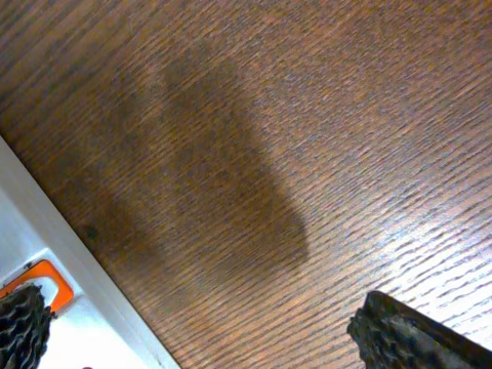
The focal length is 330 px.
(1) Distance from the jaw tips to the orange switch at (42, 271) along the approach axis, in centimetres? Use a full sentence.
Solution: Measured along the approach axis, the fingertips are short of the orange switch at (42, 271) by 1.3 cm.
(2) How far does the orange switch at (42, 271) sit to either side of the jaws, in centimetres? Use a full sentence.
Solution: Relative to the jaws, the side-to-side position of the orange switch at (42, 271) is 5.2 cm left.
